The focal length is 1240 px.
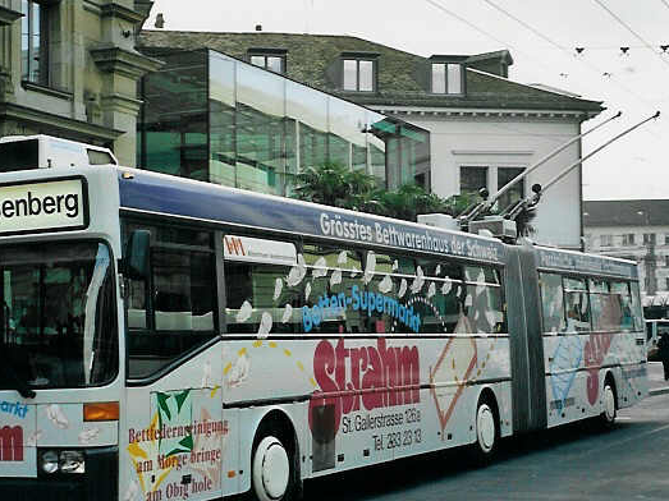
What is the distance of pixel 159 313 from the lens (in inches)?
382

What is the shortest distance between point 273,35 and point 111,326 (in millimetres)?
52728

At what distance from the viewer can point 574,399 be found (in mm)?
20348

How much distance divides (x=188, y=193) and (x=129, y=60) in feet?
50.7

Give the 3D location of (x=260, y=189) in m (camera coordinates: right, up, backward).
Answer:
(-2.07, 1.69, -34.43)

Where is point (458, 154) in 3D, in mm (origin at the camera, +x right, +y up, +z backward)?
(5864, 4578, -59076)

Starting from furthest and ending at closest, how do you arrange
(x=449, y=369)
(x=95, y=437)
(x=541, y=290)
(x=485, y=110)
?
(x=485, y=110) > (x=541, y=290) > (x=449, y=369) > (x=95, y=437)

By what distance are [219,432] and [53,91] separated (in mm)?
14483

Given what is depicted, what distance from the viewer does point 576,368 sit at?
2055cm

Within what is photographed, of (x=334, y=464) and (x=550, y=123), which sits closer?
(x=334, y=464)

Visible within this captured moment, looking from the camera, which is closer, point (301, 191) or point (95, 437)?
point (95, 437)

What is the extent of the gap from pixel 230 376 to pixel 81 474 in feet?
7.05

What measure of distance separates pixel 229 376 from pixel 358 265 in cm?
314

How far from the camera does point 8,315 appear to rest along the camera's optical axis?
30.1 feet

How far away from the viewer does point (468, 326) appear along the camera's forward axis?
646 inches

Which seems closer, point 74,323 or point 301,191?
point 74,323

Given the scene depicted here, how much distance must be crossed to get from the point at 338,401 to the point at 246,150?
21.6 metres

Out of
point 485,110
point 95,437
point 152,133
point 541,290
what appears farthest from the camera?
point 485,110

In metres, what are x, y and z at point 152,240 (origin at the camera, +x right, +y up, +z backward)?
(-1.44, 0.08, -9.73)

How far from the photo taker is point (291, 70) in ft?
185

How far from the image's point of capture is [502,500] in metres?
12.5

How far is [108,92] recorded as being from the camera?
25050 mm

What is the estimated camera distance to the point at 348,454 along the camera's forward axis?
12.8 metres
